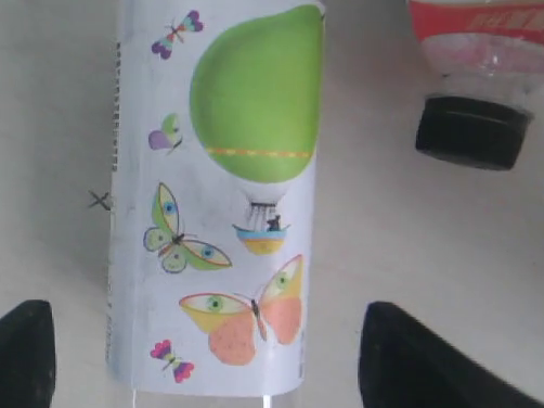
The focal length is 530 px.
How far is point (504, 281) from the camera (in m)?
0.210
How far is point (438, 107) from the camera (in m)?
0.166
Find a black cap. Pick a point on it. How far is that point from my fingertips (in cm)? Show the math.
Where the fingertips would meet: pixel (212, 342), depth ≈ 12.0 cm
Black cap: pixel (464, 130), depth ≈ 16.1 cm
Forward = object depth − fingertip depth = 16.1 − 12.0 = 4.1 cm
Right of the fingertips ≈ 7.6 cm
Down from the fingertips ≈ -5.2 cm
Straight-line distance = √(forward² + right² + down²) = √(4.1² + 7.6² + (-5.2)²) = 10.1 cm
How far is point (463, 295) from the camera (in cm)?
21.0
